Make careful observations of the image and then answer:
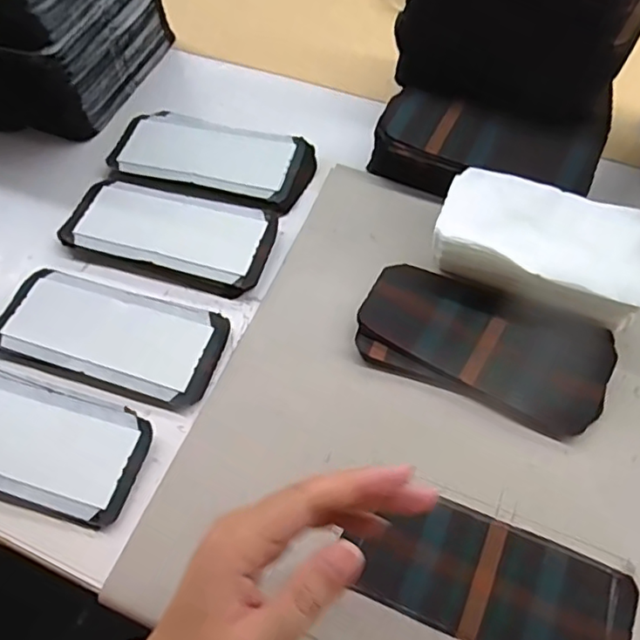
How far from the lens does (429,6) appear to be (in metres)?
0.453

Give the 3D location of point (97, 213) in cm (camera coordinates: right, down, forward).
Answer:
(-18.2, -8.7, 47.6)

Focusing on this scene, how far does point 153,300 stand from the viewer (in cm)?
43.3

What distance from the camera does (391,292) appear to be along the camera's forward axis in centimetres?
42.6

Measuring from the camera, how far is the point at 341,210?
1.569 feet

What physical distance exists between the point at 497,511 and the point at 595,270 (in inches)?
6.62

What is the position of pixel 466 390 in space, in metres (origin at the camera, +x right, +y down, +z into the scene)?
(0.099, 0.047, 0.393)

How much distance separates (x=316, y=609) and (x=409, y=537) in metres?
0.134

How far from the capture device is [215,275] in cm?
44.1

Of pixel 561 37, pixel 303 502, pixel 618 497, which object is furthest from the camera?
pixel 561 37

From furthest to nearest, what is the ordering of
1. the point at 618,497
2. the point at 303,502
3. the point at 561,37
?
the point at 561,37, the point at 618,497, the point at 303,502

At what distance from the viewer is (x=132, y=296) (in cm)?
43.3

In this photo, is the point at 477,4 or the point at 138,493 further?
the point at 477,4

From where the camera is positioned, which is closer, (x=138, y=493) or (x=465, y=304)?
(x=138, y=493)

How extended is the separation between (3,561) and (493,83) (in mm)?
1126

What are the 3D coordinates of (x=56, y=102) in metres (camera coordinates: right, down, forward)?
(-0.229, -0.189, 0.504)

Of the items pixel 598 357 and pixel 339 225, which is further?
pixel 339 225

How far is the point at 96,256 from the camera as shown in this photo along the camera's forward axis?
473 mm

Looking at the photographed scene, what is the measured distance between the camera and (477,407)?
38.9 centimetres

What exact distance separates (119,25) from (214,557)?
475 mm

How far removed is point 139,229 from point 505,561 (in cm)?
35.1

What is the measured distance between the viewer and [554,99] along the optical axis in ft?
1.448
